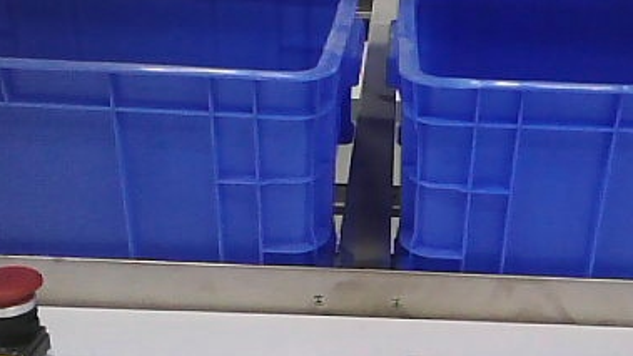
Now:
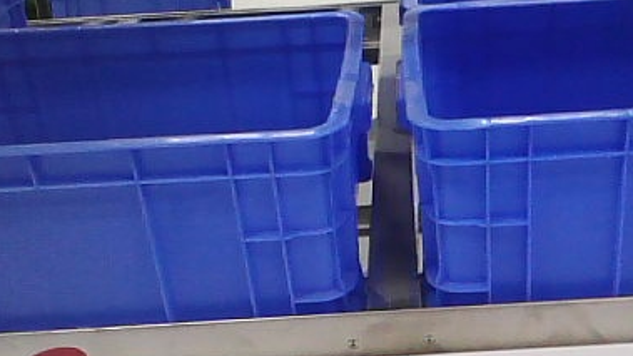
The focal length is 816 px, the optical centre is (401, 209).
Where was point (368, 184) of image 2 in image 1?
[348, 147]
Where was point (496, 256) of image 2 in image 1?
[474, 224]
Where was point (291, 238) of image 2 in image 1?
[266, 183]
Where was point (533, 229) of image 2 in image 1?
[514, 200]
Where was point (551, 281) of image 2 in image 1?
[526, 255]
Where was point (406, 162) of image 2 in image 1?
[389, 129]
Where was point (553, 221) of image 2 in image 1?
[535, 193]
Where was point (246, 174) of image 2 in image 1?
[227, 112]
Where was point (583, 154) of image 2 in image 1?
[573, 127]
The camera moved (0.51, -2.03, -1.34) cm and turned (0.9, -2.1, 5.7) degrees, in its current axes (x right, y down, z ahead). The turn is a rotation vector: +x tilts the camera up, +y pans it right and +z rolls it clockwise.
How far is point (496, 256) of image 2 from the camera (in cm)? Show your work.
Same point in image 1: (474, 224)
Lens distortion: small
Without the rotation = (474, 224) rotated by (-0.9, 2.1, -5.7) degrees = (506, 228)
Shift in y = 228 - 256 = -28 px
Pixels from centre = 228 - 209 = 19 px
Depth = (focal length * move down - pixels from centre * move ahead) / shift = (816 * (-2.03) - 19 * (-1.34)) / (-28) = (-1656.48 - (-25.46)) / (-28) = -1631.02 / (-28) = 58.3 cm
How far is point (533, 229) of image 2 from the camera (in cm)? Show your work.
Same point in image 1: (514, 200)
Lens distortion: small
Without the rotation = (514, 200) rotated by (-0.9, 2.1, -5.7) degrees = (544, 200)
Shift in y = 200 - 229 = -29 px
Pixels from centre = 200 - 209 = -9 px
Depth = (focal length * move down - pixels from centre * move ahead) / shift = (816 * (-2.03) - (-9) * (-1.34)) / (-29) = (-1656.48 - 12.06) / (-29) = -1668.54 / (-29) = 57.5 cm
